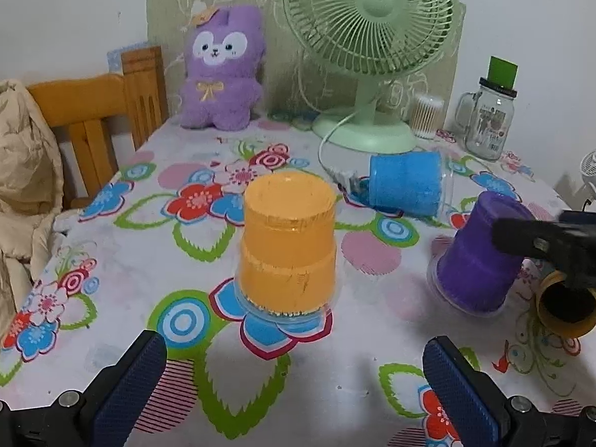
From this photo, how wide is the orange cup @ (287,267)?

roughly 5.6 centimetres

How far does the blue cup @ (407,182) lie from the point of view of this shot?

roughly 27.1 centimetres

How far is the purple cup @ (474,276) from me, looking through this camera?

roughly 19.3 centimetres

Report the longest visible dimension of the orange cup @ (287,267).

roughly 9.1 centimetres

